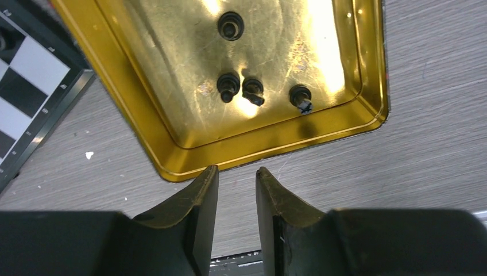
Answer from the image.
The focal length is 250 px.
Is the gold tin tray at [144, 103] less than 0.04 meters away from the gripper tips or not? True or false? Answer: false
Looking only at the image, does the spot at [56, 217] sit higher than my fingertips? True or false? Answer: false
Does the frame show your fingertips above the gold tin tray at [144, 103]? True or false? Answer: false
